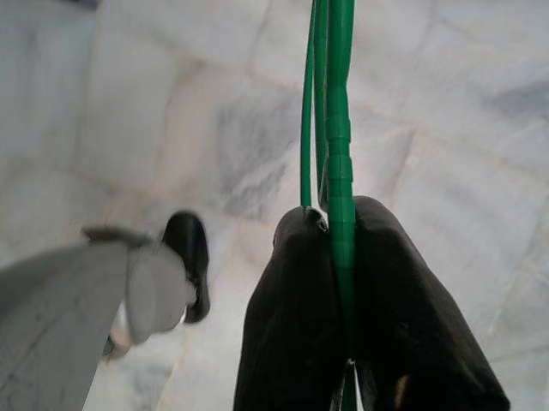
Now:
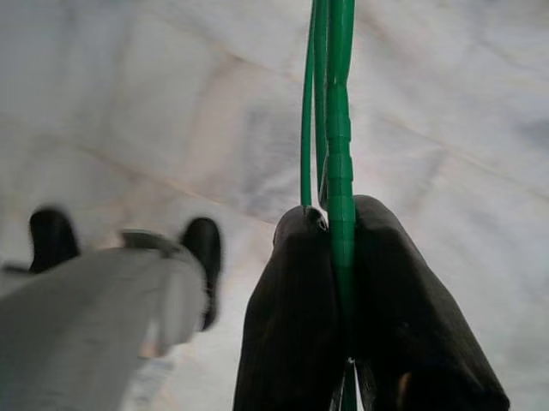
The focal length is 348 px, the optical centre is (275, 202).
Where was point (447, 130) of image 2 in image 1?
[414, 111]
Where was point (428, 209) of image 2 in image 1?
[405, 190]
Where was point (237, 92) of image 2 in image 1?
[203, 94]
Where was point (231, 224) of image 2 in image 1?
[211, 226]
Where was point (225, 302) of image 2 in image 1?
[214, 305]
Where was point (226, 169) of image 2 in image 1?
[200, 172]
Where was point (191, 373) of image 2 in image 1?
[188, 380]
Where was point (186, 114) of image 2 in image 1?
[155, 121]
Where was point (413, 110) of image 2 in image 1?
[378, 94]
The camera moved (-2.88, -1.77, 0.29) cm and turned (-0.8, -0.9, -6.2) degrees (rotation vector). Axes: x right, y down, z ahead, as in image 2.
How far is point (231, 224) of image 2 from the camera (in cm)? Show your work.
In image 1: (211, 226)
Lens distortion: small
Corrected for the turn = (211, 226) rotated by (0.8, 0.9, 6.2) degrees = (215, 214)
Shift in x = 215 − 231 = -16 px
Pixels from centre = 215 − 275 = -60 px
Depth = (focal length × move right − pixels from centre × move ahead) / shift = (348 × (-2.88) − (-60) × 0.29) / (-16) = (-1002.24 − (-17.4)) / (-16) = -984.84 / (-16) = 61.6 cm
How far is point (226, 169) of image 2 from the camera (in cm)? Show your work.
In image 1: (200, 172)
Lens distortion: small
Corrected for the turn = (200, 172) rotated by (0.8, 0.9, 6.2) degrees = (210, 160)
Shift in x = 210 − 226 = -16 px
Pixels from centre = 210 − 275 = -65 px
Depth = (focal length × move right − pixels from centre × move ahead) / shift = (348 × (-2.88) − (-65) × 0.29) / (-16) = (-1002.24 − (-18.85)) / (-16) = -983.39 / (-16) = 61.5 cm
